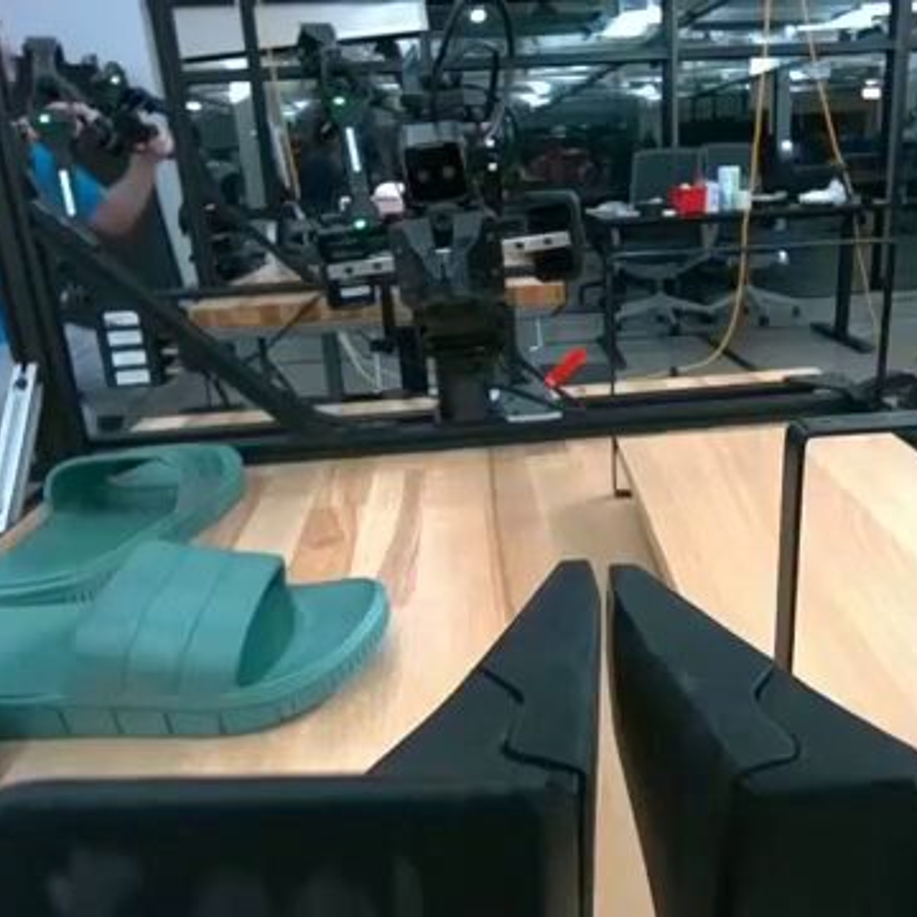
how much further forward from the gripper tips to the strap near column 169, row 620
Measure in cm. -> Approx. 23.7 centimetres.
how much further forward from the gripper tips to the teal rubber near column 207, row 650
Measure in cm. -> Approx. 22.5 centimetres.
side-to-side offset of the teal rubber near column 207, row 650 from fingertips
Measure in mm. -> Roughly 163 millimetres to the left.
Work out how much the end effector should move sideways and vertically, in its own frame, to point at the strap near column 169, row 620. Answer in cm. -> Move the gripper 18.4 centimetres to the left and 15.3 centimetres down.
